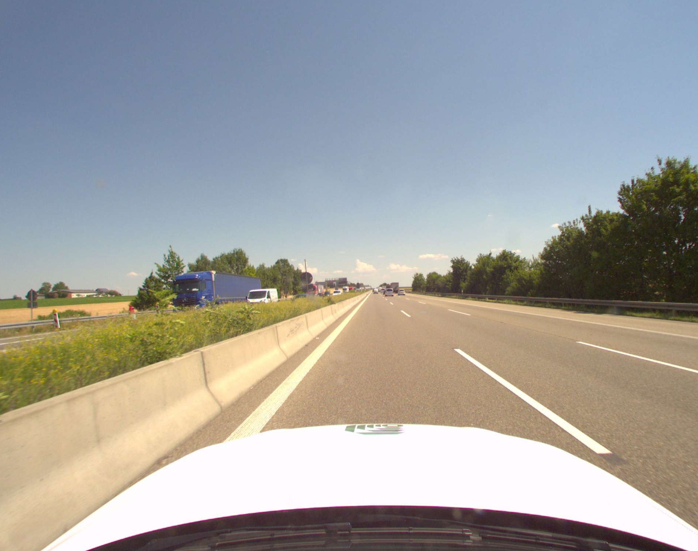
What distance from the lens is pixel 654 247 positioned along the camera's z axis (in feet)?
65.4

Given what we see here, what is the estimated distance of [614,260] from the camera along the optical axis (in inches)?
890

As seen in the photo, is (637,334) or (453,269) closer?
(637,334)

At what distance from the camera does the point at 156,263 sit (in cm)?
4534

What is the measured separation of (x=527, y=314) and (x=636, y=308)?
8.58 metres

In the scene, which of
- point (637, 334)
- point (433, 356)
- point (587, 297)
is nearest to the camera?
point (433, 356)

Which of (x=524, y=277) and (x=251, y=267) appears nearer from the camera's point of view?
(x=524, y=277)

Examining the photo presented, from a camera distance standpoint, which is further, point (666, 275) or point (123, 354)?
point (666, 275)

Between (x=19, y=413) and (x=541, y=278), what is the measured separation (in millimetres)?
38757

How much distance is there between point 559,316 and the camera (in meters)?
18.2

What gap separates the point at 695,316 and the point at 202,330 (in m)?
20.8

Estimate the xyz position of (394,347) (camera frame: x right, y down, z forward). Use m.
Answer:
(1.22, 1.90, 9.34)

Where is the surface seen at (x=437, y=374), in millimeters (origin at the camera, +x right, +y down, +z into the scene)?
(1623, 1781, 6337)

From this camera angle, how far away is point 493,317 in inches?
728

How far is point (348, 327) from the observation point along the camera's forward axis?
48.6ft

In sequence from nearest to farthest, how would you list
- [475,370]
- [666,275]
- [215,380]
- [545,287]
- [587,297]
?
[215,380] < [475,370] < [666,275] < [587,297] < [545,287]

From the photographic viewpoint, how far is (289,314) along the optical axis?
1106 cm

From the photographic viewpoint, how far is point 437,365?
698cm

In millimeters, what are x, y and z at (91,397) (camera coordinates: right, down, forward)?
(-2006, 950, 2879)

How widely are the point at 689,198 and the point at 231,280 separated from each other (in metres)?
36.0

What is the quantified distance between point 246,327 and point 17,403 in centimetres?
475

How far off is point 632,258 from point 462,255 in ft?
155

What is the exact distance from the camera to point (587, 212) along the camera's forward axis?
2768cm
